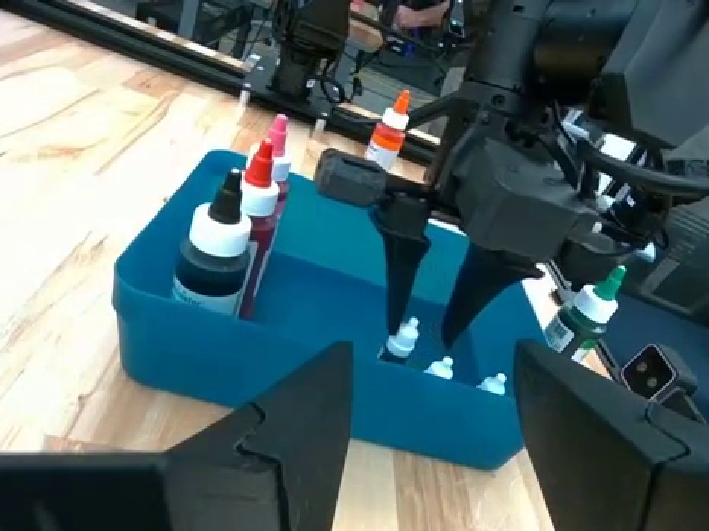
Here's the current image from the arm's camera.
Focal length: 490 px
What is the lateral distance, with direction, from the gripper tips to the white cap at (218, 238)?
A. 9 cm left
B. 9 cm right
A
Does the blue bin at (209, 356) appear on the left or right relative to the tool tip?
A. right
B. left
B
Estimate the distance between the camera and the white cap at (218, 238).
A. 23 cm
B. 16 cm
C. 48 cm
D. 33 cm
A
Tell me the distance from the viewpoint to the blue bin.
A. 25 cm
B. 14 cm
A
